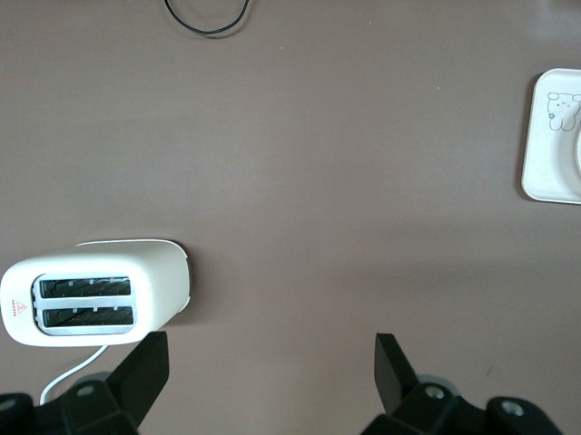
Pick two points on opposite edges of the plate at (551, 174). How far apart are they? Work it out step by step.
Real size ≈ 22.2 cm
Edge pixels: (551, 70), (551, 201)
Size in pixels = 201 - 70 = 131 px
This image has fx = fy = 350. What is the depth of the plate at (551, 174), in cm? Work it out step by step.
Depth = focal length * real size / size in pixels = 350 * 22.2 / 131 = 59.3 cm
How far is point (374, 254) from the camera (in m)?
0.621
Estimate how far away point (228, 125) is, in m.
0.613
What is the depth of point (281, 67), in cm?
60.4
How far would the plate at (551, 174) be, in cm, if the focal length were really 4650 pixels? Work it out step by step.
Depth = focal length * real size / size in pixels = 4650 * 22.2 / 131 = 788.0 cm
